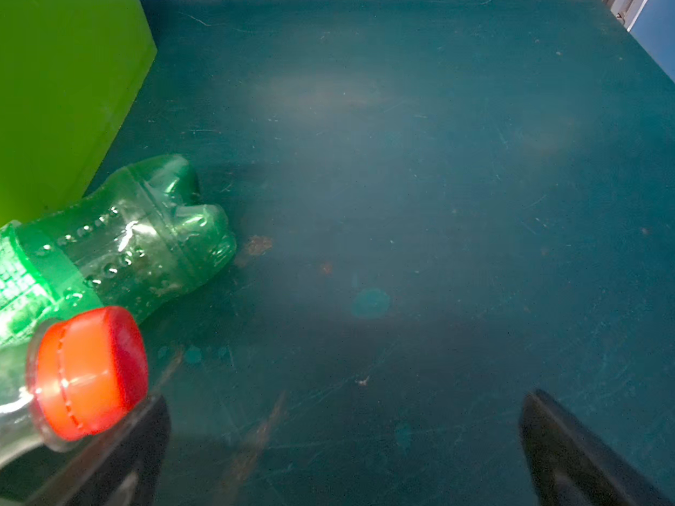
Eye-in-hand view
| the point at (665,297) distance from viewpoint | 18.4 centimetres. |
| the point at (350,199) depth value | 21.8 centimetres. |
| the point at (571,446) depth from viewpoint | 8.2 centimetres. |
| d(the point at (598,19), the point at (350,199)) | 30.7 centimetres. |
